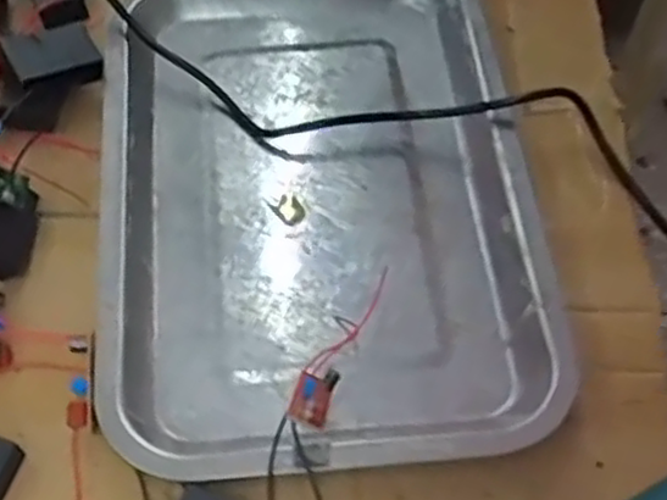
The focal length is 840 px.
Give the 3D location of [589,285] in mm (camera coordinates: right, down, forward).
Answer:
(123, 18, 415)

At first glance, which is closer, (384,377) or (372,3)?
(384,377)

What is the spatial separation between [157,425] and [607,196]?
0.854 ft

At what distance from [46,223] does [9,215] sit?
0.025 meters

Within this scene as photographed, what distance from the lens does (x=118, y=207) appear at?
1.372 ft

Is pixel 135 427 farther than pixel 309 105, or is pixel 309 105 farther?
pixel 309 105

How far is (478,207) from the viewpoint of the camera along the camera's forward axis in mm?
433

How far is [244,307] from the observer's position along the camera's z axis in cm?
40.4

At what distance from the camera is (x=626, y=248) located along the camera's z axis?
17.19 inches

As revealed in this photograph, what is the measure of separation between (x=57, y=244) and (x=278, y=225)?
0.369 feet

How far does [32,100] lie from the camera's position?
0.448m

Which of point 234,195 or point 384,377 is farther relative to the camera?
point 234,195

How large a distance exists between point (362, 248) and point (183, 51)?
16.3cm

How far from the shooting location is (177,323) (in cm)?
39.7

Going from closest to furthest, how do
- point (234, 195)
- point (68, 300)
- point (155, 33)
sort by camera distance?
point (68, 300) < point (234, 195) < point (155, 33)

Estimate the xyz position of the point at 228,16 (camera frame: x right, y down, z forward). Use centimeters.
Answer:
(-6.3, -13.9, 51.1)

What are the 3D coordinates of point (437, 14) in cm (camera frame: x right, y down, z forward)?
(6.0, -13.7, 50.8)

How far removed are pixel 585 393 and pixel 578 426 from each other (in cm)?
1.8

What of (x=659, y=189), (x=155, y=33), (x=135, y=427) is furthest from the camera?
(x=659, y=189)

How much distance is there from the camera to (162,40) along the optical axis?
482 millimetres

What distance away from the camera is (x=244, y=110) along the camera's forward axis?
0.471 meters

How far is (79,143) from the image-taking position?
0.450 meters

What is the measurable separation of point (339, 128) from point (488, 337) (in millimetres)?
139
